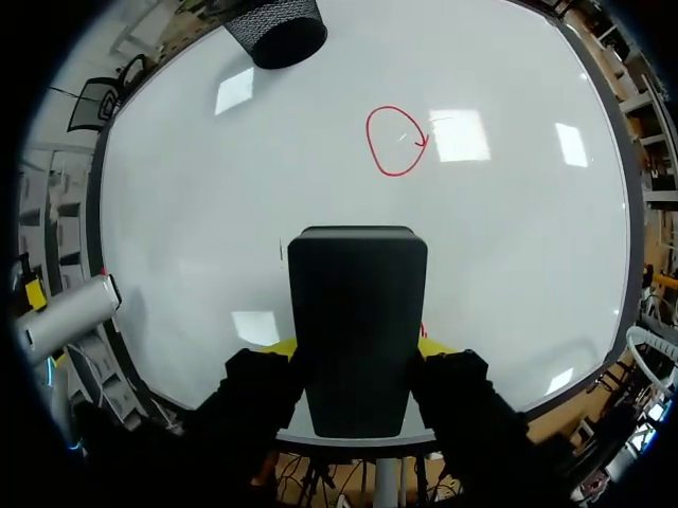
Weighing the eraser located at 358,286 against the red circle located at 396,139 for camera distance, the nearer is the eraser.
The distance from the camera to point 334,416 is 92 mm.
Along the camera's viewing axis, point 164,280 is 197 mm out.
